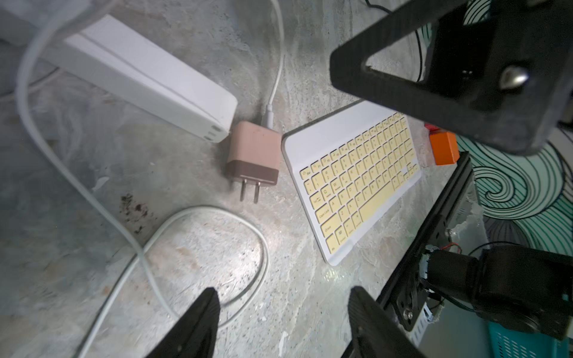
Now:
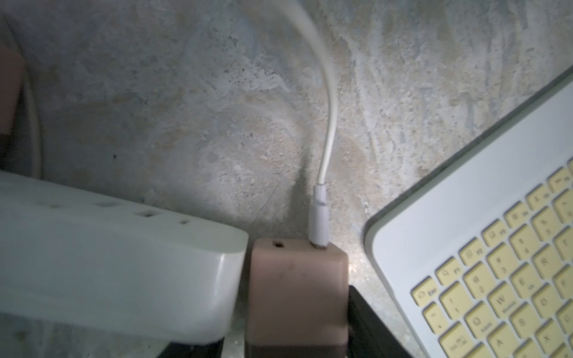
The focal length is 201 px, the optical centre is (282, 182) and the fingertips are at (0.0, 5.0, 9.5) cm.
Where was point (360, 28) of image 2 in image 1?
[288, 40]
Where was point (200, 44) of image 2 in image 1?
[208, 9]
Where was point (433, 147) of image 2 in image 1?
[314, 109]
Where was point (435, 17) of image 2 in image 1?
[320, 51]
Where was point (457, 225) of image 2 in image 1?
[321, 146]
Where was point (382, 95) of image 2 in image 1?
[295, 77]
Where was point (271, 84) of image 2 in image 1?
[243, 48]
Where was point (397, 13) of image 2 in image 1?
[305, 42]
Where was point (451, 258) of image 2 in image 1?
[317, 161]
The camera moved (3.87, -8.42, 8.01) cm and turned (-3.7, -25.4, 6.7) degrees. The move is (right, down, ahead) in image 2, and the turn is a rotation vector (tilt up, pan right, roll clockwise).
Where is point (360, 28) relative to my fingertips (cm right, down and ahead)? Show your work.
Same point in image 1: (288, 40)
Lens distortion: small, but non-square pixels can throw off triangulation
Depth by eye ≈ 10.7 cm
Right of the camera ≈ 4.2 cm
Down from the camera ≈ -7.7 cm
From the fingertips = (right, down, depth) − fingertips = (4.2, -7.7, 10.7) − (0.0, 5.0, 9.5) = (4.2, -12.7, 1.2) cm
Would closing now pinch that exact spot? no
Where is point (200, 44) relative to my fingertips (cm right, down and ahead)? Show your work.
Same point in image 1: (208, 9)
Lens distortion: small
With the camera's turn undone = (208, 9) rotated by (3.7, 25.4, -6.7) degrees = (279, 5)
Shift in x = 279 − 200 = 79 px
Pixels from centre = 279 − 282 = -3 px
Depth = (focal length × move right − pixels from centre × move ahead) ÷ shift = (201 × 3.87 − (-3) × 8.01) ÷ 79 = (777.87 − (-24.03)) ÷ 79 = 801.9 ÷ 79 = 10.2 cm
Right of the camera ≈ -4.2 cm
Down from the camera ≈ -6.6 cm
From the fingertips = (right, down, depth) − fingertips = (-4.2, -6.6, 10.2) − (0.0, 5.0, 9.5) = (-4.2, -11.6, 0.7) cm
Would closing now pinch that exact spot? no
